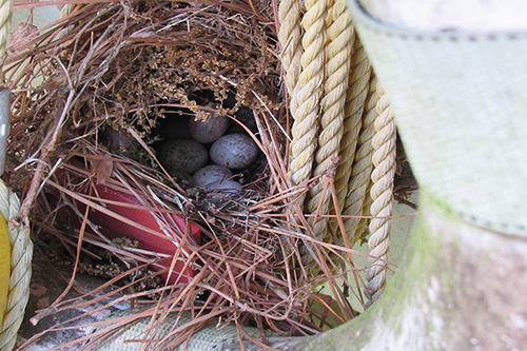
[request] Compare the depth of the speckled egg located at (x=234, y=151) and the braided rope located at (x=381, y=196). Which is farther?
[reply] The speckled egg is further away.
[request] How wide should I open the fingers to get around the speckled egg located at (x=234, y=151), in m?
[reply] My estimate is 0.015 m.
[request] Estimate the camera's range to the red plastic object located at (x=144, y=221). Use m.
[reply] About 0.265 m.
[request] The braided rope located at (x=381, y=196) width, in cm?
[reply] My estimate is 0.7 cm.
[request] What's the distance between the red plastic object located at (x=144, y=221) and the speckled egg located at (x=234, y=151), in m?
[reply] Around 0.063 m.
